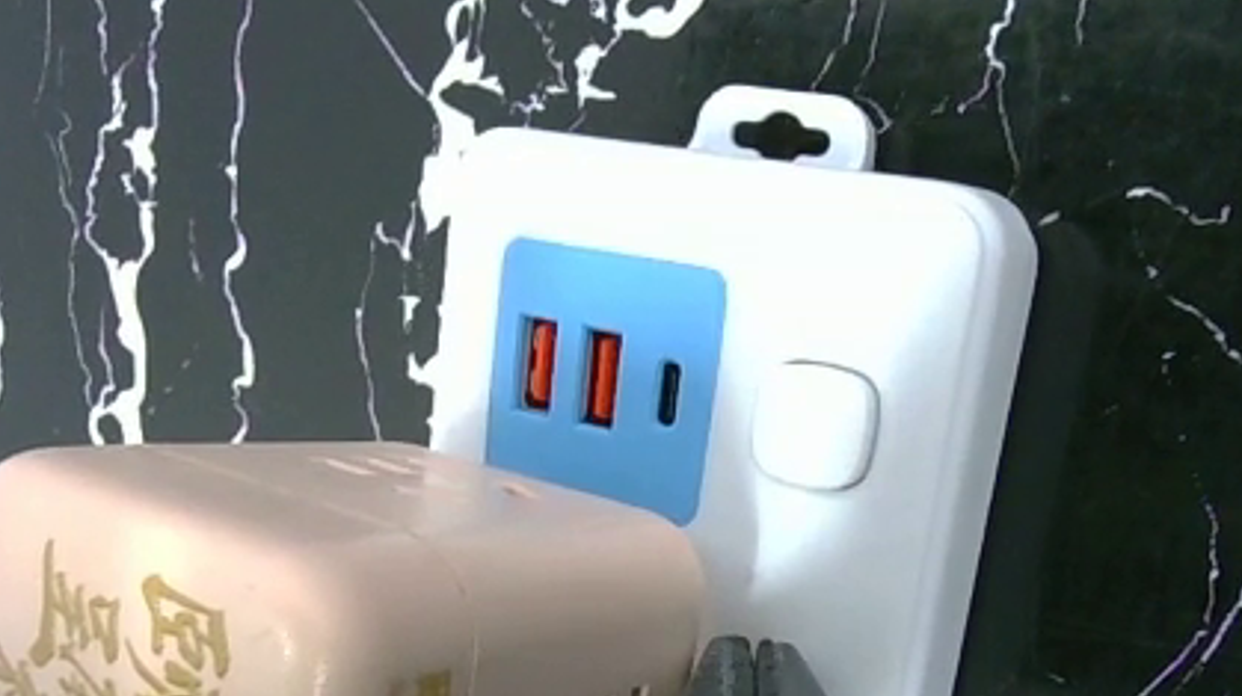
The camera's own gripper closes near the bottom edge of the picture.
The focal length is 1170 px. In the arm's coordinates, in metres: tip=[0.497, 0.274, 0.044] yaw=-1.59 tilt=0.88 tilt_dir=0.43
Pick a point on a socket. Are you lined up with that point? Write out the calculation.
Socket: pixel (849, 430)
Spot straight below the gripper: (756, 670)
Offset right in the image ≈ 0.012 m
Offset up in the image ≈ 0.031 m
Image right, in the arm's axes = (cos(yaw), sin(yaw)) = (cos(-1.59), sin(-1.59)) = (-0.019, -1.000)
Image up, in the arm's axes = (-sin(yaw), cos(yaw)) = (1.000, -0.019)
Move = offset right × image right + offset up × image up = 0.012 × (-0.019, -1.000) + 0.031 × (1.000, -0.019) = (0.031, -0.013) m
New position = tip + move = (0.497, 0.274) + (0.031, -0.013) = (0.528, 0.261) m
Length of the move = √(0.031² + (-0.013)²) = 0.034 m
Lined up (within 0.02 m)? 0.034 ≥ 0.02, so no
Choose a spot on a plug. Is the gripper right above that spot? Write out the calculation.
Plug: pixel (318, 656)
Spot straight below the gripper: (756, 670)
Offset right in the image ≈ -0.004 m
Offset up in the image ≈ 0.015 m
Image right, in the arm's axes = (cos(yaw), sin(yaw)) = (cos(-1.59), sin(-1.59)) = (-0.019, -1.000)
Image up, in the arm's axes = (-sin(yaw), cos(yaw)) = (1.000, -0.019)
Move = offset right × image right + offset up × image up = -0.004 × (-0.019, -1.000) + 0.015 × (1.000, -0.019) = (0.015, 0.004) m
New position = tip + move = (0.497, 0.274) + (0.015, 0.004) = (0.512, 0.278) m
Length of the move = √(0.015² + 0.004²) = 0.016 m
Lined up (within 0.02 m)? 0.016 < 0.02, so yes
